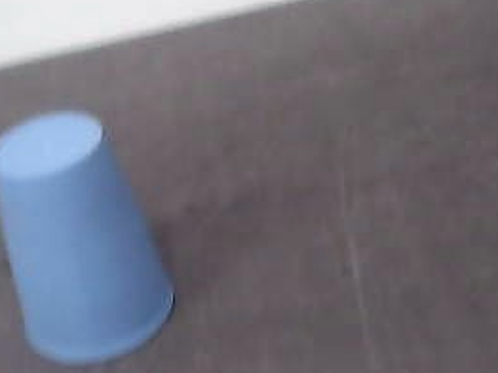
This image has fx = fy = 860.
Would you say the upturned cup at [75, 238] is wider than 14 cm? No.
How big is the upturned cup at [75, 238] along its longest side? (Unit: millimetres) My estimate is 126 mm.
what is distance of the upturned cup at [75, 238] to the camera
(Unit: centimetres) 40.2 cm or so.
